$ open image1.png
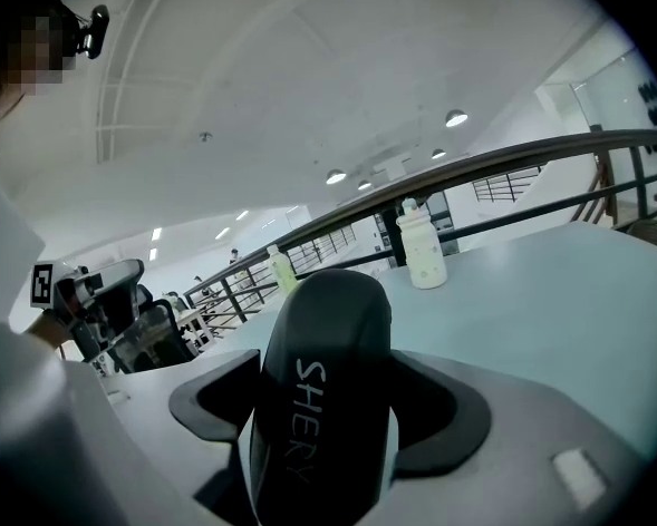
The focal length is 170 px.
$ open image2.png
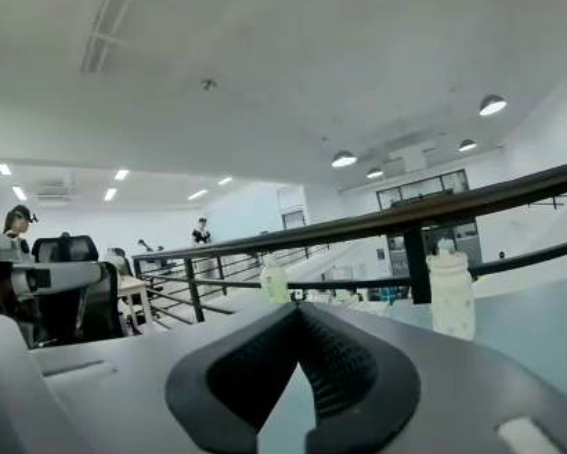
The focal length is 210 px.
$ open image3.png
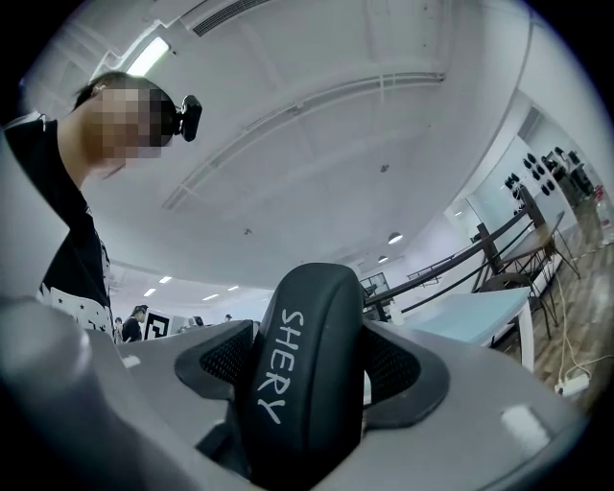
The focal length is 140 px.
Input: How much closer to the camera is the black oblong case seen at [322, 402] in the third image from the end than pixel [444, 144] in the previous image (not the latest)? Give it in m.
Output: 5.28 metres
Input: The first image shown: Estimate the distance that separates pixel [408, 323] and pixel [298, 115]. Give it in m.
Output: 4.23 metres
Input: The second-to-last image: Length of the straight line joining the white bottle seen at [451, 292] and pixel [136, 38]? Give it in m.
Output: 3.48 metres
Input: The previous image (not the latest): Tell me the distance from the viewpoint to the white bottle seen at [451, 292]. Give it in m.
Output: 0.30 metres
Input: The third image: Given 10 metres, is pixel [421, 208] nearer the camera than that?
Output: yes
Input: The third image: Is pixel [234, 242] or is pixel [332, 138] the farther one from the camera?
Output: pixel [234, 242]
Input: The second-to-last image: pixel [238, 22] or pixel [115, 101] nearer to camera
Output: pixel [238, 22]
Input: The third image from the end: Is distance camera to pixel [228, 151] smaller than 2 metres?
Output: no
